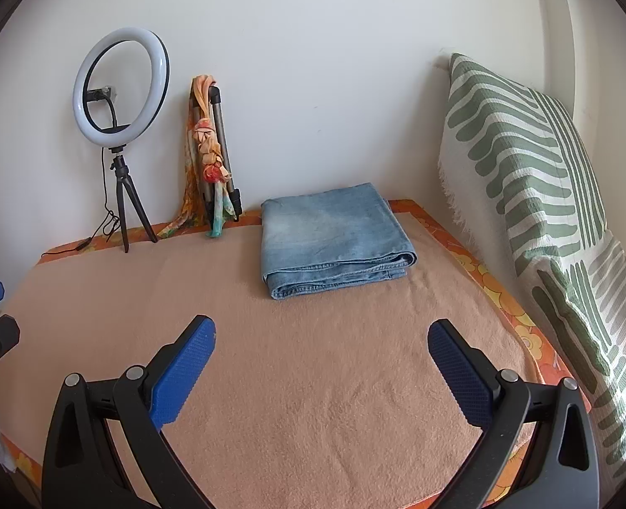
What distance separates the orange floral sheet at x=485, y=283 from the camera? 37.9 cm
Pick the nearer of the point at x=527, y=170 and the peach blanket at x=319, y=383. The peach blanket
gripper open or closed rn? The gripper is open.
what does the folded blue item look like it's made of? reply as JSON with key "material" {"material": "denim"}
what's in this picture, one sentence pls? A two-jaw gripper is over a peach blanket with folded blue denim on it, with a ring light on a tripod, a colorful scarf on a folded stand and a green and white patterned fabric around it.
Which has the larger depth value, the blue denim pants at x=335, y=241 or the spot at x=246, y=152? The spot at x=246, y=152
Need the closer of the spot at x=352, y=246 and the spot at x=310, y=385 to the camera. The spot at x=310, y=385
